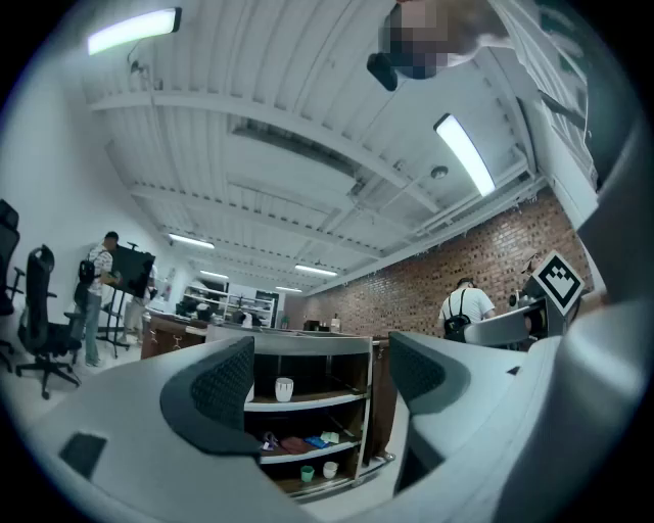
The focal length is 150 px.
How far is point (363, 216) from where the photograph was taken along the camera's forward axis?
230.3cm

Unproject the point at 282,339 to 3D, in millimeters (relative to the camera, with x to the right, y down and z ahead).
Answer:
(-173, 327, 573)

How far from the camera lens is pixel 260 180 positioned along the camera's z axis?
1645 mm

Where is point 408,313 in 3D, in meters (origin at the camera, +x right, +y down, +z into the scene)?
(1.635, 1.065, 2.735)

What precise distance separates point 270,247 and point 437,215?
3.90 meters

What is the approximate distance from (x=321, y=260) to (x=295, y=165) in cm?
338.0

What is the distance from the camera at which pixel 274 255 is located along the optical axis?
4.53m

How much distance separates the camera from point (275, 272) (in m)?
5.21

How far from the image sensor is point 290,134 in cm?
139.4

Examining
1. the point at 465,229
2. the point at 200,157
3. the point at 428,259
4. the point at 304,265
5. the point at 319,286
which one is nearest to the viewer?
the point at 200,157

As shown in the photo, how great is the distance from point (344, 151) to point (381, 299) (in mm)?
3145

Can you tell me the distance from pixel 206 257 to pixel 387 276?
541.6 cm

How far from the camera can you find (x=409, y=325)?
8.649 ft

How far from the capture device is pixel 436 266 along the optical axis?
7.973 feet

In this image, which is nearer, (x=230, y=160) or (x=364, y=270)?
(x=230, y=160)

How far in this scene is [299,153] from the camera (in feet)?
4.51

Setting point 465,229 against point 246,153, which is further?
point 465,229
